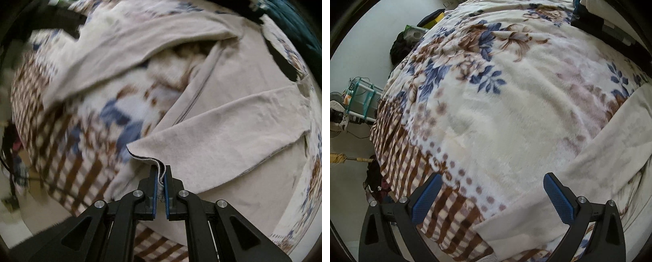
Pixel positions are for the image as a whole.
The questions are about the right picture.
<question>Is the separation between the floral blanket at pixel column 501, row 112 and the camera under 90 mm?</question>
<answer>no</answer>
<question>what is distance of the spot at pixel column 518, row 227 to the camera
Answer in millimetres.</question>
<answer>about 116 mm</answer>
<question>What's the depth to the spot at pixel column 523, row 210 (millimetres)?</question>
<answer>about 121 mm</answer>
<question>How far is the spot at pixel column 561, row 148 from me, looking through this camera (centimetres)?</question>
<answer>about 13.0 cm</answer>
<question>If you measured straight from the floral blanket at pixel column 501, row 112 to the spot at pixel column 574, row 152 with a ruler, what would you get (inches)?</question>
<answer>about 4.3 in</answer>
